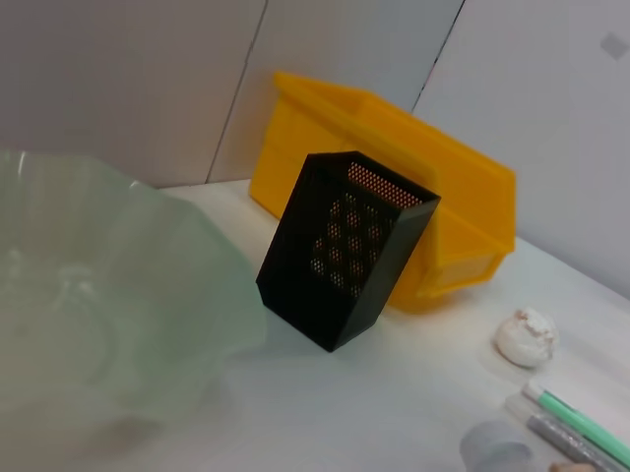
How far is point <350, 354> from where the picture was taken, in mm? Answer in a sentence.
Point <350, 354> lies at roughly 396 mm from the camera.

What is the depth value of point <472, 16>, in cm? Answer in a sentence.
The depth of point <472, 16> is 84.5 cm.

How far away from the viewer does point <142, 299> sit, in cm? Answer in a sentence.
Point <142, 299> lies at roughly 35.0 cm from the camera.

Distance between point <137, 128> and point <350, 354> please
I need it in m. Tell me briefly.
Straight-line distance, point <137, 128> to point <350, 354>: 0.228 m.

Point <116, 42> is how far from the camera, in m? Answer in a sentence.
In camera coordinates, point <116, 42> has a depth of 0.393 m.

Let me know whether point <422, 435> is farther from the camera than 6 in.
Yes.

